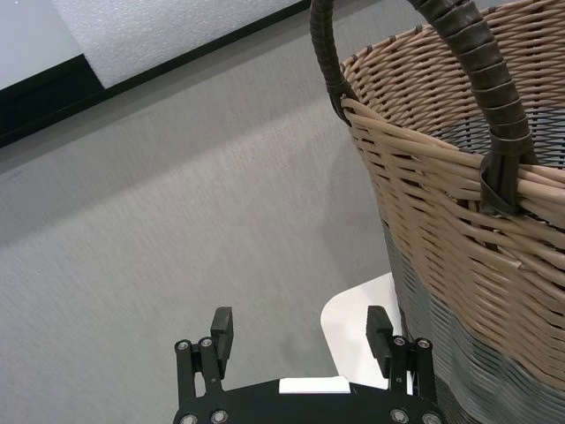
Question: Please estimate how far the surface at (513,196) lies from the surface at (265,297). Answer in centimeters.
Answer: 54.2 cm

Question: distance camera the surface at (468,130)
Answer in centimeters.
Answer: 43.7 cm

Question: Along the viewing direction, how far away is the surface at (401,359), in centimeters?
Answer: 13.5 cm

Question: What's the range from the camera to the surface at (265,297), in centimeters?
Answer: 63.8 cm

